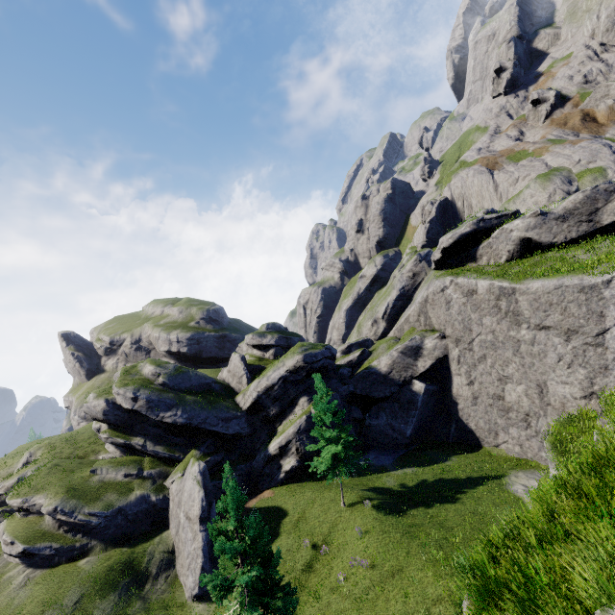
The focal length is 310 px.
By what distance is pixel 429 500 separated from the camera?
2403 centimetres

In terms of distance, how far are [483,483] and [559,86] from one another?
79626 mm

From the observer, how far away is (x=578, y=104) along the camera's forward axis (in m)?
56.0

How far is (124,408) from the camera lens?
3341 cm

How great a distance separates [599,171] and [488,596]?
2044 inches

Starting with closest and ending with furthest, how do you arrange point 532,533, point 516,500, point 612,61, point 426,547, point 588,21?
point 532,533
point 426,547
point 516,500
point 612,61
point 588,21

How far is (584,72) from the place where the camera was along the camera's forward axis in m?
60.3

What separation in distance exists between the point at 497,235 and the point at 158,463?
42104 mm

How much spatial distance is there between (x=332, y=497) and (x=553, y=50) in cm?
10963

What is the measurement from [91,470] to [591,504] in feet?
125

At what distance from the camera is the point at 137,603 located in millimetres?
22438

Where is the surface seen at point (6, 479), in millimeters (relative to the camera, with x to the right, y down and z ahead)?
(-37167, 21162, 37938)

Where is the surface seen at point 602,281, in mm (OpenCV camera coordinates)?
(19354, -1731, 20141)

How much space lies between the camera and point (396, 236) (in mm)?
76125

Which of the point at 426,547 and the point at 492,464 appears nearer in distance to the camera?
the point at 426,547

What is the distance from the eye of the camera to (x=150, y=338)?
60.2 m

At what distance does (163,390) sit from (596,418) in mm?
36958

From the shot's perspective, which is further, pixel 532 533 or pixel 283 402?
pixel 283 402

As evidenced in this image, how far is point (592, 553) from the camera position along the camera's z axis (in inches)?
239

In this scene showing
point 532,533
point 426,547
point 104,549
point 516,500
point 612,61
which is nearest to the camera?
point 532,533

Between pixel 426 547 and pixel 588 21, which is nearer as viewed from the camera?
pixel 426 547

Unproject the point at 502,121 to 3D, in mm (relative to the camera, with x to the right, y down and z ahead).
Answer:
(43822, -41875, 69250)

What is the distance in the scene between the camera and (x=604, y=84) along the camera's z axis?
5309 centimetres
